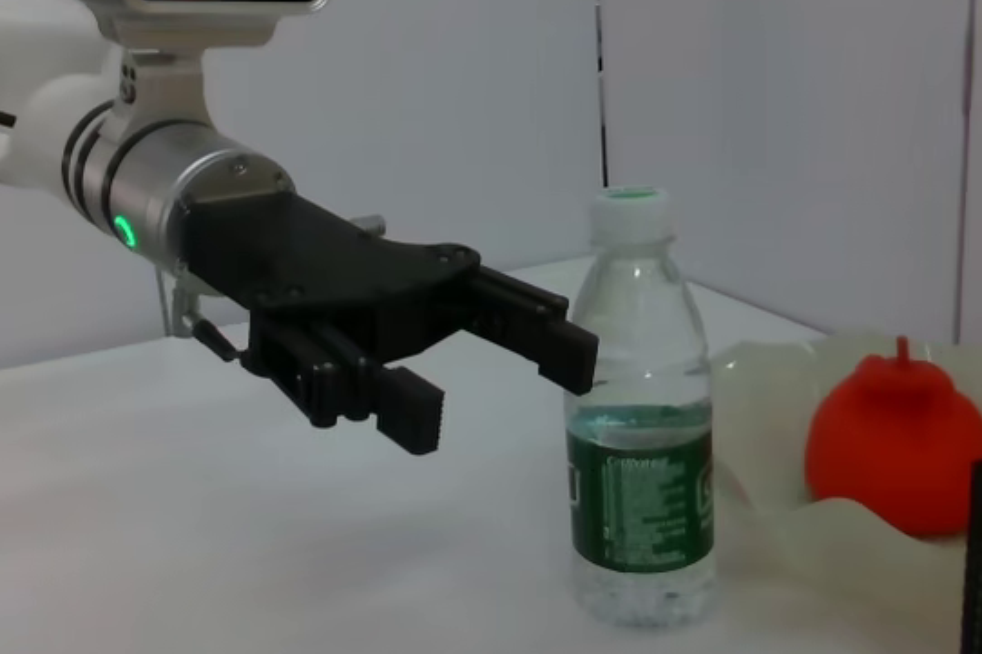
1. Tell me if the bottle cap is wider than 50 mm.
nope
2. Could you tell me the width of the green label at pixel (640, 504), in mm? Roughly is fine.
56 mm
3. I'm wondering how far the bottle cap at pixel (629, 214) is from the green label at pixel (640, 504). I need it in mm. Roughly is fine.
113 mm
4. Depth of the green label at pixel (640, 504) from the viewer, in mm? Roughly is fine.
427 mm
